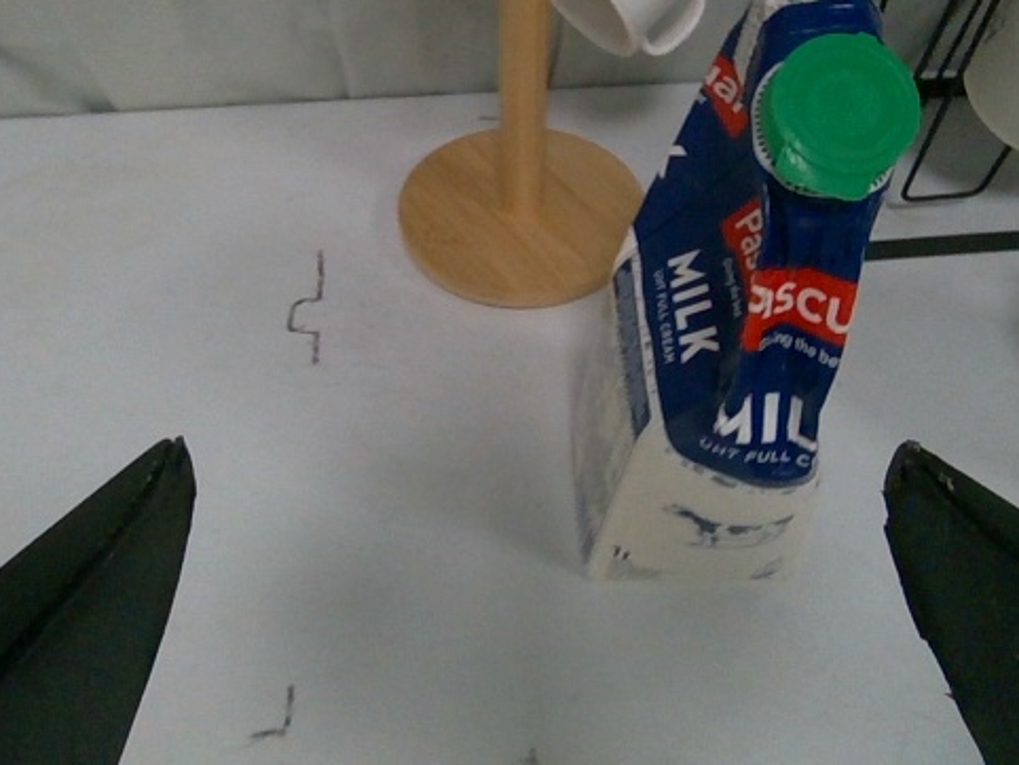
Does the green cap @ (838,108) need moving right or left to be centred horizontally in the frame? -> left
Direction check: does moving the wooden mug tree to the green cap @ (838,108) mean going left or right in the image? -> right
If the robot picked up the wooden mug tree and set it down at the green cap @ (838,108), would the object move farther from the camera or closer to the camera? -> closer
